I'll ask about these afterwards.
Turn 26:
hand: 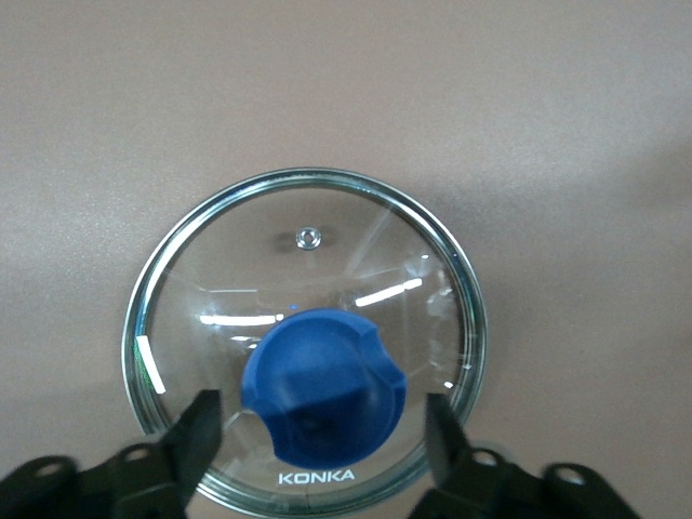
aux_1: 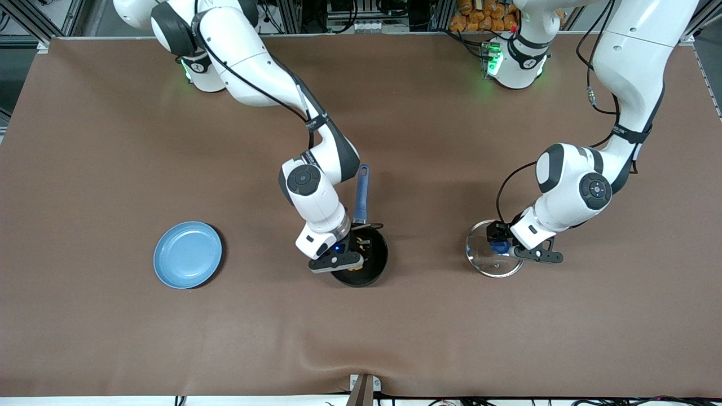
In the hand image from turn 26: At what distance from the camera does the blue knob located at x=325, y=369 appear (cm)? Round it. 16 cm.
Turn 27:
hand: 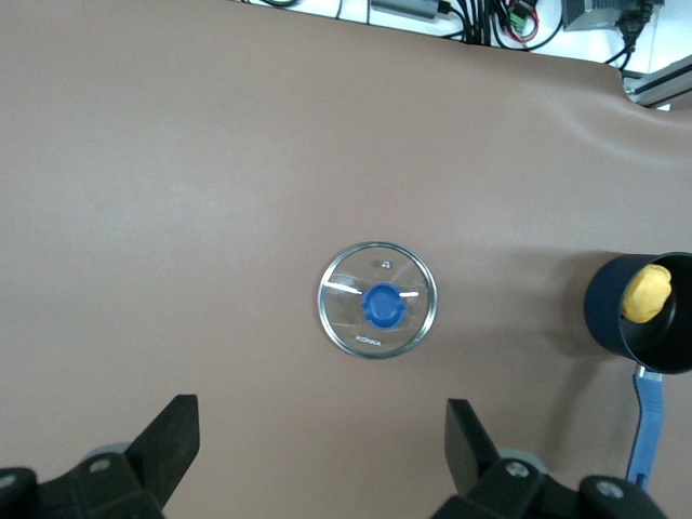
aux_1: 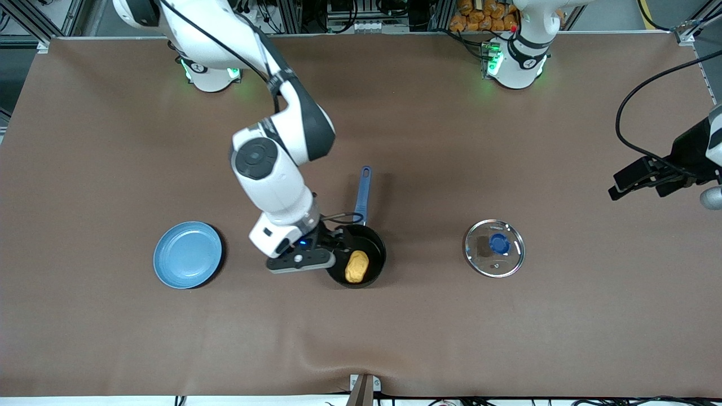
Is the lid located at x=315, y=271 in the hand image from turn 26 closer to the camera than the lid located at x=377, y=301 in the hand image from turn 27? Yes.
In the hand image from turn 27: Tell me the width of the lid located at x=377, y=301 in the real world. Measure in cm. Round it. 17 cm.
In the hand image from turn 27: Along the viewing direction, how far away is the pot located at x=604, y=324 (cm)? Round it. 59 cm.
